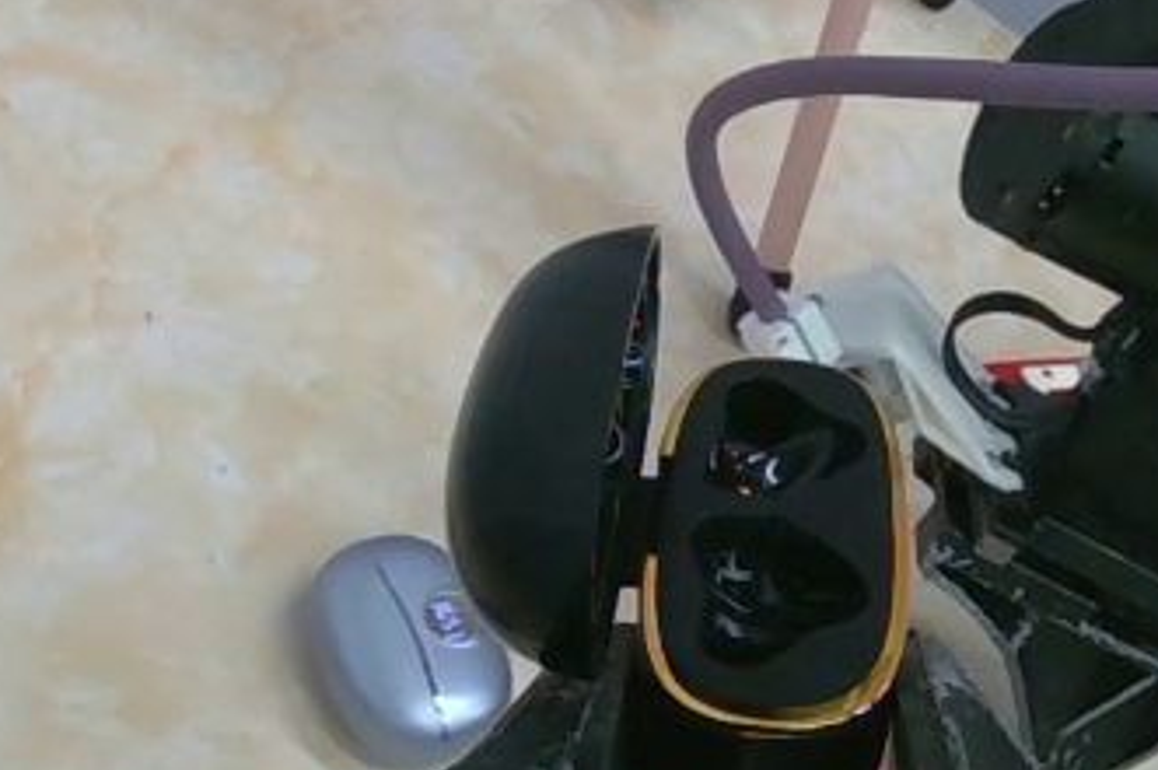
Input: If you stretched a string from the lid near 551,435 straight to the glossy black oval charging case near 757,547, how long would it be?
Output: 2.0 centimetres.
Input: Ignore everything else; how wide is the lid?
Output: 1.6 centimetres.
Input: the depth at the lid?
Output: 12.3 centimetres.
